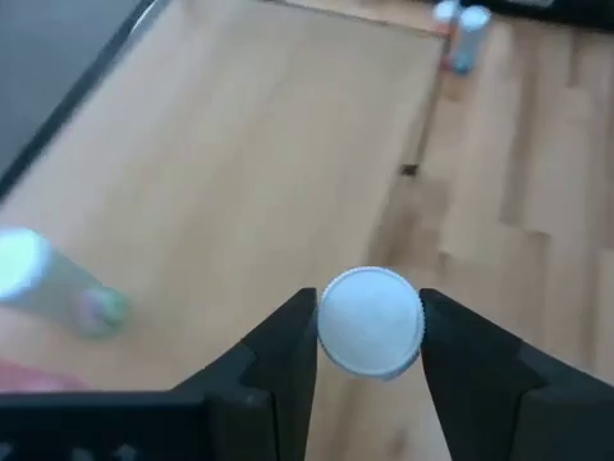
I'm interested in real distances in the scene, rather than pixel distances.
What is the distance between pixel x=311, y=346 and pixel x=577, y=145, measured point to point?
16.0 in

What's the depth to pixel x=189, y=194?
8.8 in

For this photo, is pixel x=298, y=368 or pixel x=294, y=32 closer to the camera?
pixel x=298, y=368

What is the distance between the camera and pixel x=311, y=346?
3.5 in

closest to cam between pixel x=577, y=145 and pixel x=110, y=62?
pixel x=577, y=145

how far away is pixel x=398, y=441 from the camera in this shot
11.3 in

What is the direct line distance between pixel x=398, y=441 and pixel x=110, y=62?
74.1 in

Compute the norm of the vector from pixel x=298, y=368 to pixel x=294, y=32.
9.8 in

